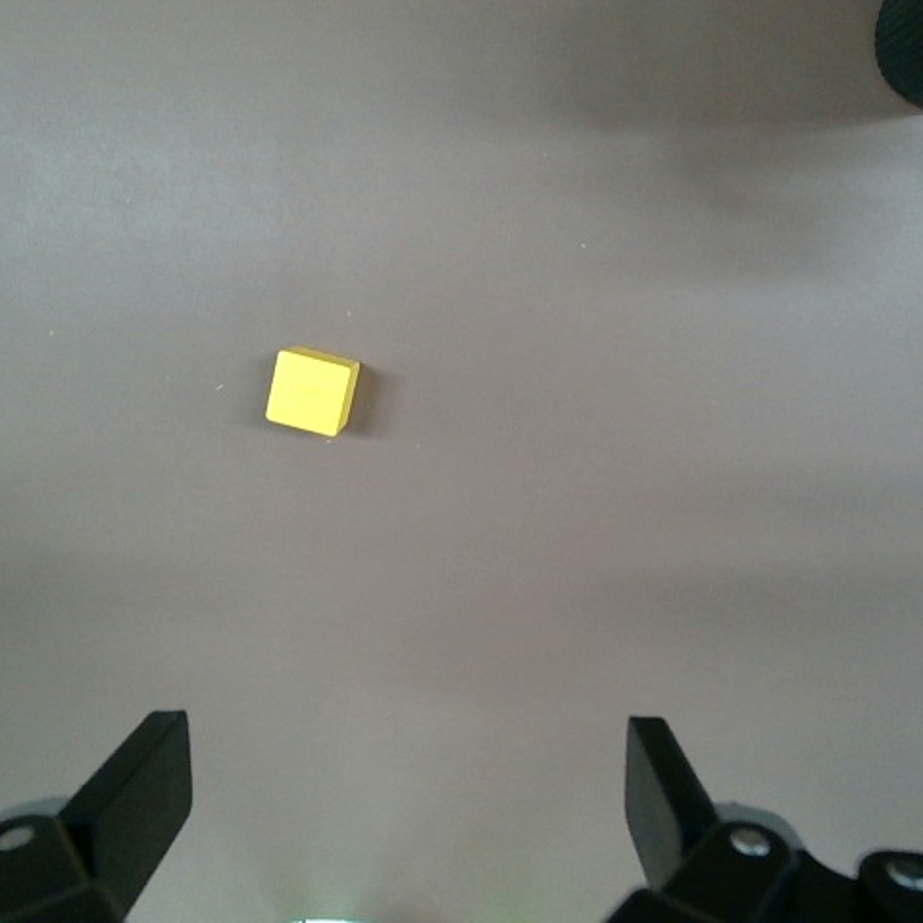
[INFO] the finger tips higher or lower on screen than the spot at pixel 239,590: lower
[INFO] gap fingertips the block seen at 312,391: 0.37 m
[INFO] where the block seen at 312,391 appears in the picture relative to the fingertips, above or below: above
